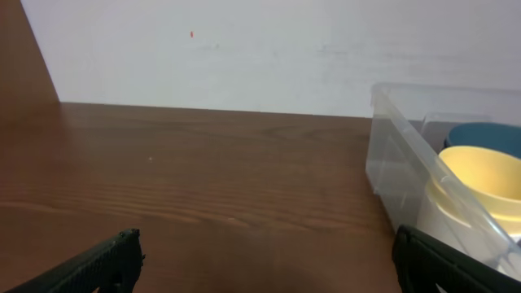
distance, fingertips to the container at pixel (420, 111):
37.7 cm
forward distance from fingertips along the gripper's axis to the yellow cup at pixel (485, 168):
13.7 cm
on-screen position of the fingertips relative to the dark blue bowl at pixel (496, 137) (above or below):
below
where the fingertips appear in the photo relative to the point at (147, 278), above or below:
above
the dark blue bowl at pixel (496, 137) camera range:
35.8 cm
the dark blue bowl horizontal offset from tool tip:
32.2 cm to the right
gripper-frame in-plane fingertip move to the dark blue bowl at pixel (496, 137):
32.2 cm to the right; 7.3 cm down
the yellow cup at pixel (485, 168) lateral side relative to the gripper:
right
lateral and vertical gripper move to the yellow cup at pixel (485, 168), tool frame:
20.6 cm to the right; 5.1 cm down
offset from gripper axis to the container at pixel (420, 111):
23.0 cm to the right; 4.9 cm down
